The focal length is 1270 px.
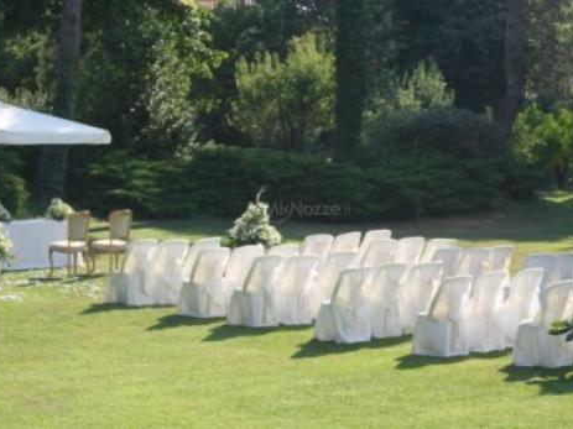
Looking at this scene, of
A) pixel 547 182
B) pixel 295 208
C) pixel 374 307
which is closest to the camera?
pixel 374 307

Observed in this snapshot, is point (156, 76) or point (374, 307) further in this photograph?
point (156, 76)

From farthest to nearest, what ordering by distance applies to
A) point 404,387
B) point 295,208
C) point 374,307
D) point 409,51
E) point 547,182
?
1. point 409,51
2. point 547,182
3. point 295,208
4. point 374,307
5. point 404,387

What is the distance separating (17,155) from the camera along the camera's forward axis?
27931mm

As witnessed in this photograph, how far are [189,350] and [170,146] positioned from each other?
59.0 feet

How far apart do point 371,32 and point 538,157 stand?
23.0 feet

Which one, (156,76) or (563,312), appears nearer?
(563,312)

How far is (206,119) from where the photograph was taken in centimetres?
4121

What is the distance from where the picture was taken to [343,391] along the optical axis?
438 inches

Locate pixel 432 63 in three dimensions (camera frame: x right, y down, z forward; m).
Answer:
(4.53, -4.68, 39.47)

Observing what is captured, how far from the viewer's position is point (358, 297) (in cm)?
1402

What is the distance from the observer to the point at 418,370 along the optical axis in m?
12.3

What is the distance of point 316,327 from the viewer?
46.5ft

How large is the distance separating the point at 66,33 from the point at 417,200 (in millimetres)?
8737

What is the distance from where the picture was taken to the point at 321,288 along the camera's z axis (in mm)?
15622

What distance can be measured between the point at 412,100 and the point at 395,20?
904cm

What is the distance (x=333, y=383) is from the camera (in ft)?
37.7

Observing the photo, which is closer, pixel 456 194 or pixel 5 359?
pixel 5 359

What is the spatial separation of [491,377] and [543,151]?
2680 cm

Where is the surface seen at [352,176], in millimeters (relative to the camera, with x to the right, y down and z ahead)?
(1515, -886, 29397)

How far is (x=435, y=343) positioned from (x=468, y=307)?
2.17ft

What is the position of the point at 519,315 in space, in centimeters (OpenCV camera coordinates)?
(253, 110, 1381)

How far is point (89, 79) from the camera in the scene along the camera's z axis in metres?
31.0
